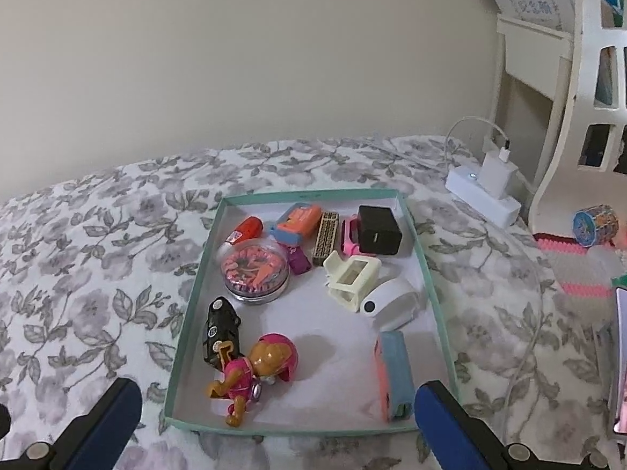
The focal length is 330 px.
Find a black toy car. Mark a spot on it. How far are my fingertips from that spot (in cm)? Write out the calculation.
Where the fingertips would meet: pixel (278, 375), depth: about 12.9 cm
Black toy car: pixel (223, 321), depth: about 28.7 cm
Ahead = object depth - fingertip depth = 28.7 - 12.9 = 15.8 cm
Right of the fingertips: about -4.7 cm
Down from the fingertips: about -0.4 cm
Total distance = sqrt(ahead^2 + right^2 + down^2) = sqrt(15.8^2 + (-4.7)^2 + (-0.4)^2) = 16.5 cm
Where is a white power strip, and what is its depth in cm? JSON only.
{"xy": [461, 181], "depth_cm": 39.6}
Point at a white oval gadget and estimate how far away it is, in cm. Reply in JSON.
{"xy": [390, 307], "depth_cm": 26.2}
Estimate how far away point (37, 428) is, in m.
0.26
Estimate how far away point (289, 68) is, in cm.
49.4
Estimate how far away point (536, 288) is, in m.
0.29
